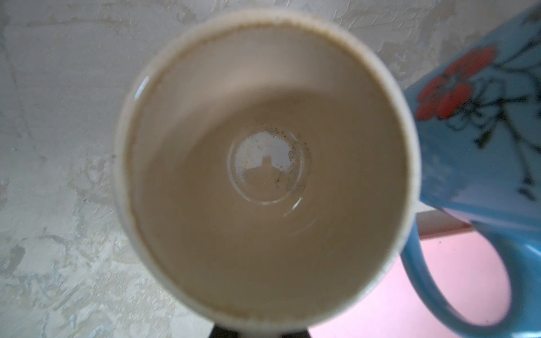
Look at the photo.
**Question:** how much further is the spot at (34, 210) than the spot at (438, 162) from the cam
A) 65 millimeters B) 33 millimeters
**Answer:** A)

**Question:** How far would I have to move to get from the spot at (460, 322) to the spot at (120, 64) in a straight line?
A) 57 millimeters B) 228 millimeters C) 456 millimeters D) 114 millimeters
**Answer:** B)

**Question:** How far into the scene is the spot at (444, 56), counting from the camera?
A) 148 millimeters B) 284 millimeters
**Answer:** A)

